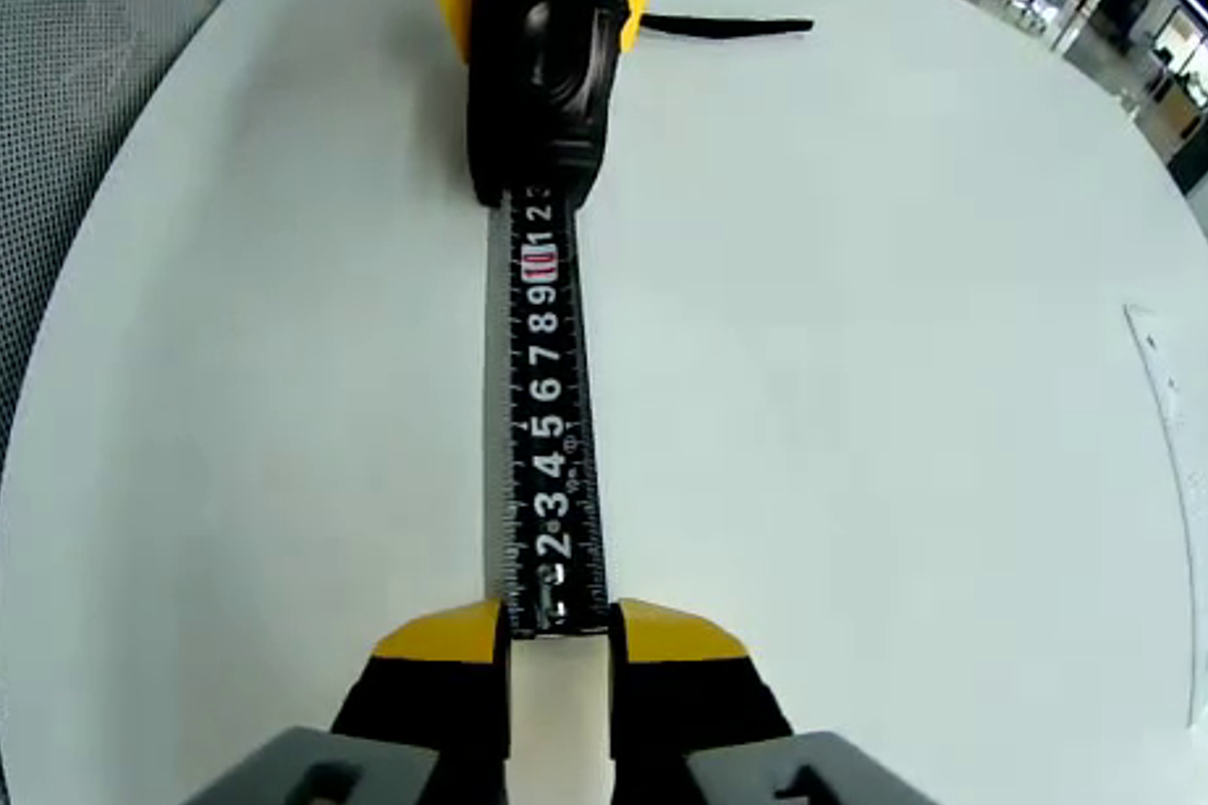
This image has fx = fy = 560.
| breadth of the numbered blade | 0.8 inches. |
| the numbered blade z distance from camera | 4.9 inches. |
